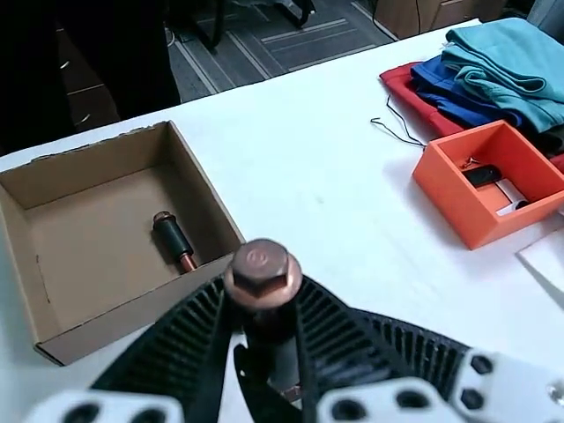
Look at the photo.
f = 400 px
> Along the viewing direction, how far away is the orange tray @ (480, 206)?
35.1 cm
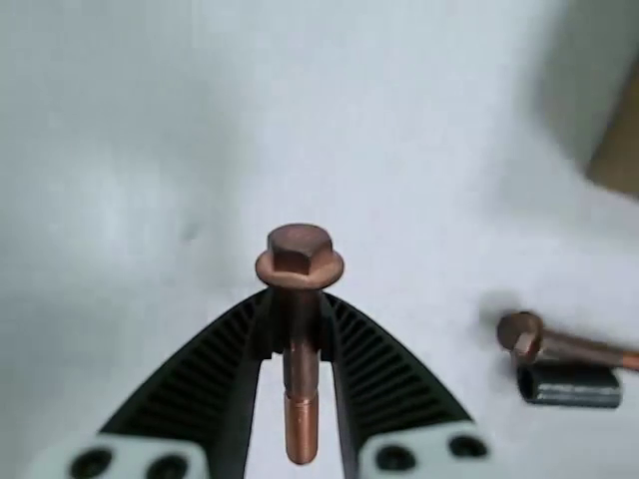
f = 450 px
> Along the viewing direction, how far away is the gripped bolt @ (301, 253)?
10.6 cm
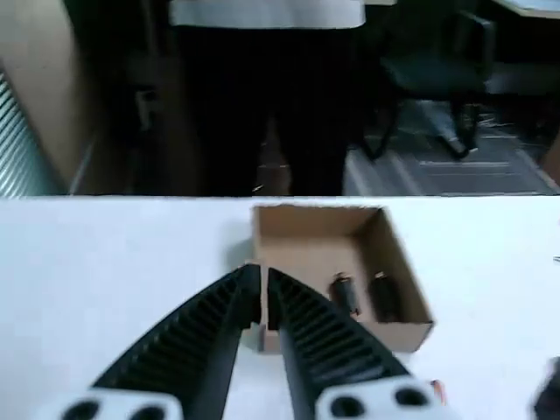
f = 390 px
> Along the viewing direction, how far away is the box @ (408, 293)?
38.1 cm
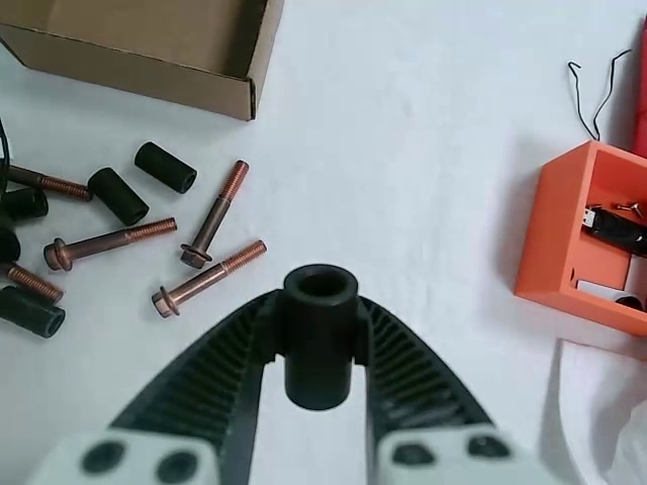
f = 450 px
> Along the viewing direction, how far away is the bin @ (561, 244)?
28.0 cm
